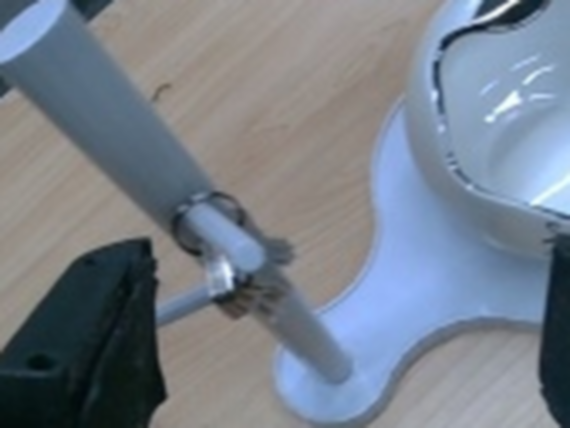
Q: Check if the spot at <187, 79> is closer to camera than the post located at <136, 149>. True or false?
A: False
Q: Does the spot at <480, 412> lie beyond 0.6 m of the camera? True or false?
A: False
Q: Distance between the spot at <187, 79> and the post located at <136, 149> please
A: Around 0.319 m
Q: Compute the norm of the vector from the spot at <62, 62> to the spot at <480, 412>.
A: Around 0.262 m
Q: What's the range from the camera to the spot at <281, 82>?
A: Around 0.457 m
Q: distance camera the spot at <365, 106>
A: Around 0.432 m
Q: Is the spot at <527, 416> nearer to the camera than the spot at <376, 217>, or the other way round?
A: The spot at <527, 416>
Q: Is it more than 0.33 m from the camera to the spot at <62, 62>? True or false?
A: False
